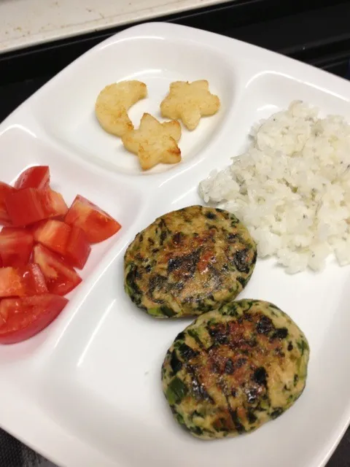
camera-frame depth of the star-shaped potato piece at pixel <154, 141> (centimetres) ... 44.5
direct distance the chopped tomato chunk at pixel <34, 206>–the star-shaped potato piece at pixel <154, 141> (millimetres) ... 84
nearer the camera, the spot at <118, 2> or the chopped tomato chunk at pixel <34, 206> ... chopped tomato chunk at pixel <34, 206>
